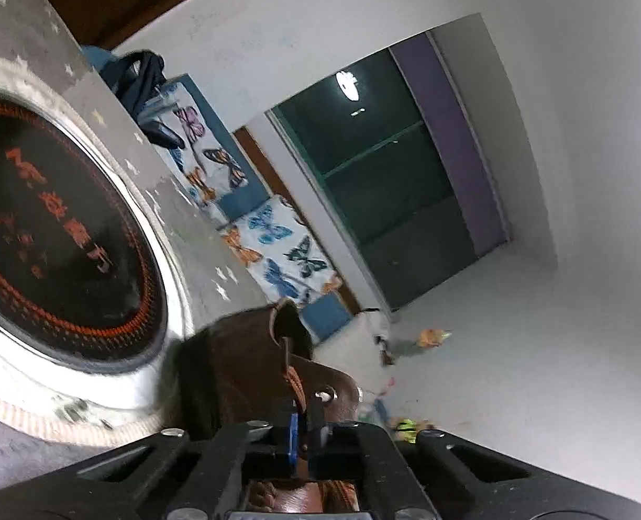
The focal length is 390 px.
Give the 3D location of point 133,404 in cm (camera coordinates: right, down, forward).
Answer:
(-10.3, 7.7, 18.5)

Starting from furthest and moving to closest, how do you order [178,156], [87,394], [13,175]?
[178,156], [13,175], [87,394]

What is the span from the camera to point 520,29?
1.896m

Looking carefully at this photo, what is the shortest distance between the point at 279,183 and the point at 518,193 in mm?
1890

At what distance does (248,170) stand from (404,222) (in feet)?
5.169

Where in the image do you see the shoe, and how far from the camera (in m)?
(242, 372), 0.217 m

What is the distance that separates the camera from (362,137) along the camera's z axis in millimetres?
2773

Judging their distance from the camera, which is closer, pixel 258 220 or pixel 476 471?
pixel 476 471

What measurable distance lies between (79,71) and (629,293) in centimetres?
306.6

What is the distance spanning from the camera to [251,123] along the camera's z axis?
2.410m

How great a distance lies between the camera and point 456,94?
2.724 m

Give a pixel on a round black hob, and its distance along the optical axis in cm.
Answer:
(32, 236), 18.0 cm

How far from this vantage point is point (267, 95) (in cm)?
192.3

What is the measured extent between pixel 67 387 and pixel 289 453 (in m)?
0.118

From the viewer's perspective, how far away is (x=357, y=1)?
1.782 m

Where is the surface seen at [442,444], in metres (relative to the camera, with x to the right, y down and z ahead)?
(0.032, 0.047, 0.089)

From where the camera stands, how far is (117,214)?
0.307 metres

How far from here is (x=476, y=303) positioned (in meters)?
2.917

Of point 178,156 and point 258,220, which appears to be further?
point 258,220
